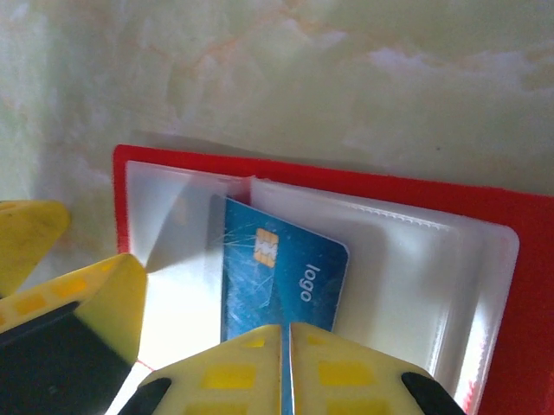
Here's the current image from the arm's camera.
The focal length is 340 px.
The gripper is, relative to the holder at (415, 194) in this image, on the left.
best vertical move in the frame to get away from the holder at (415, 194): down
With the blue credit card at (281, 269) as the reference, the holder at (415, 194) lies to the right in the picture.
